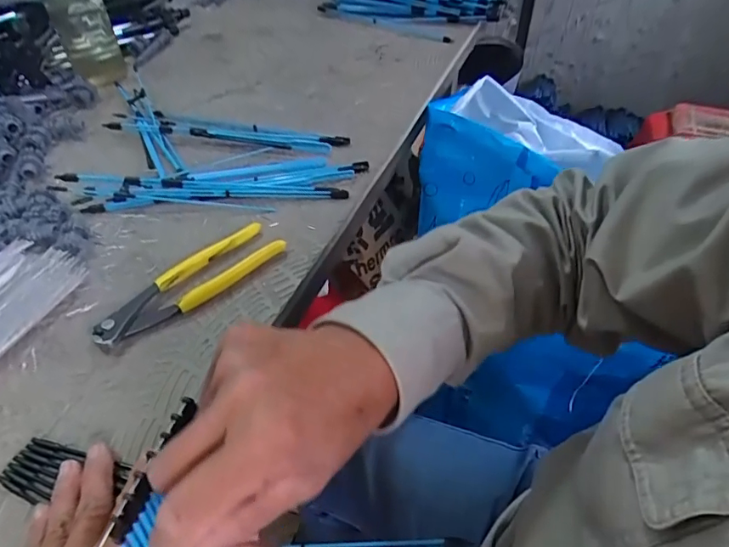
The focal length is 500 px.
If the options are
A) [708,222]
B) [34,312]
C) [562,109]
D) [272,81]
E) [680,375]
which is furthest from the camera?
[562,109]

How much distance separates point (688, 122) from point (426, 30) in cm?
73.8

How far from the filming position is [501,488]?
482mm

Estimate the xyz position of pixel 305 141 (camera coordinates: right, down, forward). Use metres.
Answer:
(-0.065, -0.145, 0.545)

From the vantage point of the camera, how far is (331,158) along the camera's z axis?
1.785ft

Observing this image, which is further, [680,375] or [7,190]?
[7,190]

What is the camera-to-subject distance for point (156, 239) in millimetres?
456

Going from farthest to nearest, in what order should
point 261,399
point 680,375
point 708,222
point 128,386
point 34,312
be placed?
point 34,312 → point 128,386 → point 708,222 → point 680,375 → point 261,399

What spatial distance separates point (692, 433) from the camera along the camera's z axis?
207 mm

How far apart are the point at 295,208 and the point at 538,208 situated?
9.64 inches

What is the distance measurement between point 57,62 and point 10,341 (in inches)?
17.70

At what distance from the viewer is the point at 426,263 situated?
284 millimetres

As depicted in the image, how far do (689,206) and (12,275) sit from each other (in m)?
0.480

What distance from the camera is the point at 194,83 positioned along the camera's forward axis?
25.55 inches

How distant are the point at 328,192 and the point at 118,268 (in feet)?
0.667

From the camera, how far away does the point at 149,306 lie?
0.399m

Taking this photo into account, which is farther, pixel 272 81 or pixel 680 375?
pixel 272 81

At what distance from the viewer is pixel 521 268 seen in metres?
0.280

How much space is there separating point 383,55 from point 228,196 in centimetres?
34.2

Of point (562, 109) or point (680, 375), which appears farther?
point (562, 109)

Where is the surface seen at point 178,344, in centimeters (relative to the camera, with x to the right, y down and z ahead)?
(-14.0, 5.3, 37.5)

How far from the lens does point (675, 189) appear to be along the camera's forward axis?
261 mm

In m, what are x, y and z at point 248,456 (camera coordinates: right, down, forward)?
(-0.042, 0.066, 0.179)
